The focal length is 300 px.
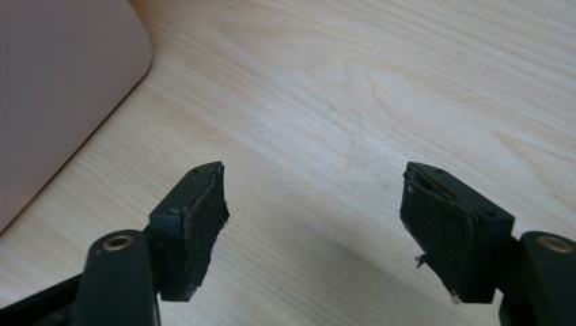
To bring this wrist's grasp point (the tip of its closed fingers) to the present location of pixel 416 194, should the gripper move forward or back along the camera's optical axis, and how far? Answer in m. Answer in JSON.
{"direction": "back", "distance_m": 0.021}

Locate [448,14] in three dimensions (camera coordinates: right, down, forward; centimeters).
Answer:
(9.4, -8.6, 16.9)

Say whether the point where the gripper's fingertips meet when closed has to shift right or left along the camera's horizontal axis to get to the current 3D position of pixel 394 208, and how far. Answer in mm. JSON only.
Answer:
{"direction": "right", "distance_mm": 41}

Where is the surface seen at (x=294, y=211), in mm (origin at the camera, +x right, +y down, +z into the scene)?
(3, 22, 136)

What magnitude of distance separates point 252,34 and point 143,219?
11.4cm

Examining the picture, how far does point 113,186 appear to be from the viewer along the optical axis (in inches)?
5.59

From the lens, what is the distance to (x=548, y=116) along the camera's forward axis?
0.148 m

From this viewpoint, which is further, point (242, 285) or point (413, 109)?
point (413, 109)

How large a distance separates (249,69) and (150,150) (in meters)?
0.067

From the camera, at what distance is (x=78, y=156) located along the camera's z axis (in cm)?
14.7

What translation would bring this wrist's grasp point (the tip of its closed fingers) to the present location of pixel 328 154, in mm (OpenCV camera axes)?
(11, -13, 32)

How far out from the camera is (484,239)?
0.220 feet

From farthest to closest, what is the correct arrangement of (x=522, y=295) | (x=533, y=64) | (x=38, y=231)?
1. (x=533, y=64)
2. (x=38, y=231)
3. (x=522, y=295)

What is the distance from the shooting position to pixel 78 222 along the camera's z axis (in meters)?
0.137

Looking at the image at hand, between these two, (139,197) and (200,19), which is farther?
(200,19)

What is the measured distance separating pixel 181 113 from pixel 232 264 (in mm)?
81

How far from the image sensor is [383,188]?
139 mm

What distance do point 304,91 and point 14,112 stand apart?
123 mm

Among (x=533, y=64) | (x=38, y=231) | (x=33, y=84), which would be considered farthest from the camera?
(x=533, y=64)

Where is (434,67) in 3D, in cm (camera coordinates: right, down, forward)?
(7.9, -5.2, 15.8)

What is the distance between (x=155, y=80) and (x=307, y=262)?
12.4 centimetres

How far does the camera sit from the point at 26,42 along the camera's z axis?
0.338 ft

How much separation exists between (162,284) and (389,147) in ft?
0.380

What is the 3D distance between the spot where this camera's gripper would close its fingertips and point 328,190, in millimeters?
29

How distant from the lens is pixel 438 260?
8.2 cm

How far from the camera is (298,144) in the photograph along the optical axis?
0.146 m

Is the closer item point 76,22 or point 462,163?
point 76,22
